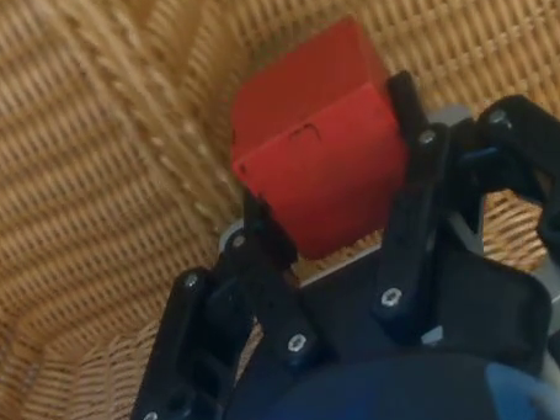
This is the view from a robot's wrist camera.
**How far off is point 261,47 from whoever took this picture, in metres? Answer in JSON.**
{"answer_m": 0.323}

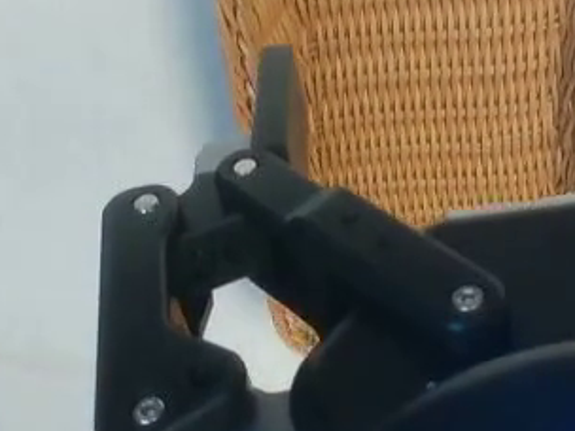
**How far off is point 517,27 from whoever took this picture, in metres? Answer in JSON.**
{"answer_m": 0.568}

